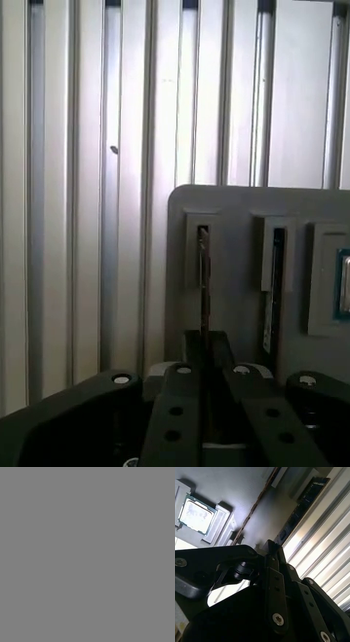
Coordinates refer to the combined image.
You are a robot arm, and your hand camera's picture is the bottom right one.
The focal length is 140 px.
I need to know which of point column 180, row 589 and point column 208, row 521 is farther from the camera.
point column 208, row 521
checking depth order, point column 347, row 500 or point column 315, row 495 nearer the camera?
point column 315, row 495
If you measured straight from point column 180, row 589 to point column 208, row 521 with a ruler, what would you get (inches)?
4.8 inches
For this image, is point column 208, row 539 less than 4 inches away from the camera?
no
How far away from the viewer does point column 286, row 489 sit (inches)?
6.4 inches
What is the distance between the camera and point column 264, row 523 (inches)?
7.2 inches
